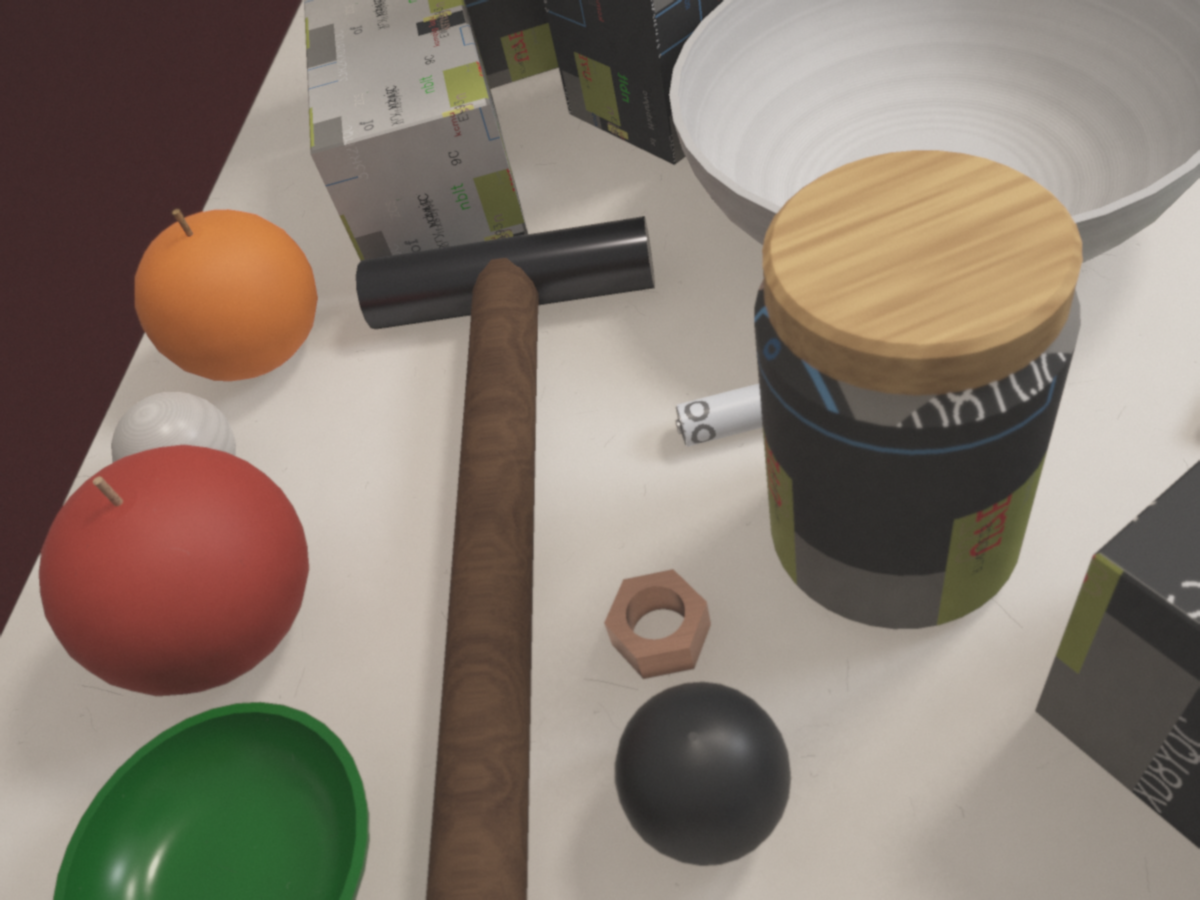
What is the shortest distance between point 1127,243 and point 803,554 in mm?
187

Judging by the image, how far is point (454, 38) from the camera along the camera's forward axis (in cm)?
39.5

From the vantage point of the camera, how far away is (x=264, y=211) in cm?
46.6

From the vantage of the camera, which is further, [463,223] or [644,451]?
[463,223]

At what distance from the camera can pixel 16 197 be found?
1.83m

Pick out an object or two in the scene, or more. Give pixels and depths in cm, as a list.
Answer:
- box (406,126): 36.4 cm
- hammer (494,520): 30.3 cm

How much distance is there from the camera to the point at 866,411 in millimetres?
216

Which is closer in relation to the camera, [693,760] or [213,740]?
[693,760]

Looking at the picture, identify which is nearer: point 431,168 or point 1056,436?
point 1056,436

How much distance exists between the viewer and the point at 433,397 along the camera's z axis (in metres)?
0.37

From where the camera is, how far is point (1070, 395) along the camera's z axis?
326mm

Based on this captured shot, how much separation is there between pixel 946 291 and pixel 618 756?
13.0 cm

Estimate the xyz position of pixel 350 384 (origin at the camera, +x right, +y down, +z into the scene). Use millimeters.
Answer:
(-94, -25, 386)

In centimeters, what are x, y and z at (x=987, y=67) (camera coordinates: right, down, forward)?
(15.6, -15.4, 41.3)

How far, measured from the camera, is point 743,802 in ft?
0.75

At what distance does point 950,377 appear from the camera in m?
0.20

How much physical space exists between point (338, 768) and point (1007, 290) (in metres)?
0.20

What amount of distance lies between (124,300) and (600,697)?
151.9cm
